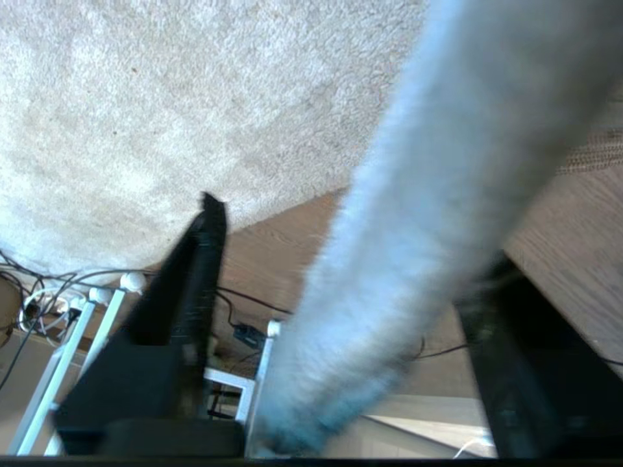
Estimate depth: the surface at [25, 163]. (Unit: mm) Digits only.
562

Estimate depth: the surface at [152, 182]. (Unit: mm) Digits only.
536

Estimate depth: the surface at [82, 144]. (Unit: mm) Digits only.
492

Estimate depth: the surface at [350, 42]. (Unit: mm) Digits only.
305

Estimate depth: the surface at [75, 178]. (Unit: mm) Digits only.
571

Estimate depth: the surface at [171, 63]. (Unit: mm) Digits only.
353

